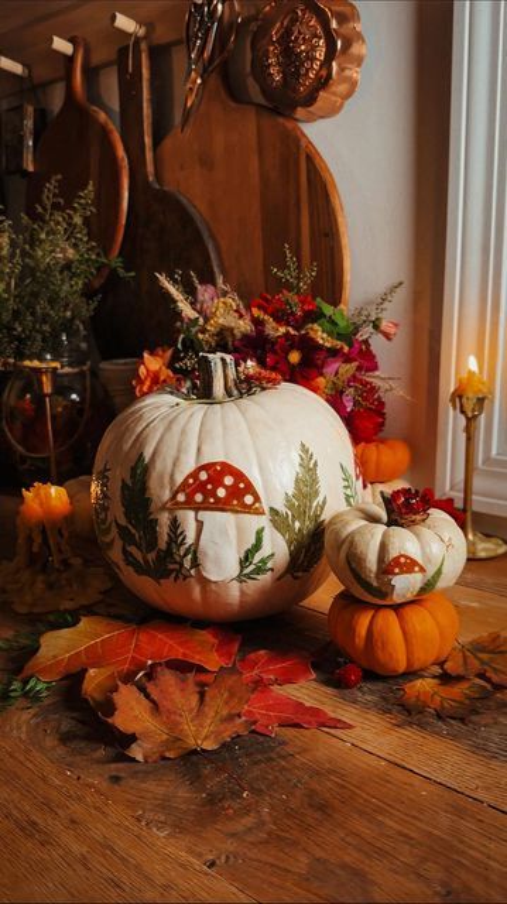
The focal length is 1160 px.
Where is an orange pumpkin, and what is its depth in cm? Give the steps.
Pixel: (394, 632)
Edge pixels: (329, 632), (456, 633)
Size in pixels = sqrt((456 - 329)^2 + (633 - 632)^2) = 127 px
Real size: about 11.4 cm
Depth = focal length * real size / size in pixels = 1160 * 11.4 / 127 = 104.1 cm
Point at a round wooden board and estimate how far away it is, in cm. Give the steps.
Pixel: (84, 160)
Edge pixels: (72, 38), (106, 273)
Size in pixels = sqrt((106 - 72)^2 + (273 - 38)^2) = 237 px
Real size: about 34.9 cm
Depth = focal length * real size / size in pixels = 1160 * 34.9 / 237 = 170.8 cm
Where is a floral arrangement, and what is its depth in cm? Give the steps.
Pixel: (281, 345)
Edge pixels: (180, 328), (391, 382)
Size in pixels = sqrt((391 - 180)^2 + (382 - 328)^2) = 218 px
Real size: about 24.9 cm
Depth = focal length * real size / size in pixels = 1160 * 24.9 / 218 = 132.5 cm
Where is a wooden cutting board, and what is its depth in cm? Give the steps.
Pixel: (150, 232)
Edge pixels: (141, 40), (150, 348)
Size in pixels = sqrt((150 - 141)^2 + (348 - 40)^2) = 308 px
Real size: about 43.4 cm
Depth = focal length * real size / size in pixels = 1160 * 43.4 / 308 = 163.5 cm
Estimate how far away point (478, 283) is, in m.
1.317
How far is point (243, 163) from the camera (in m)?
1.503
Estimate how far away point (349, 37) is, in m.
1.355
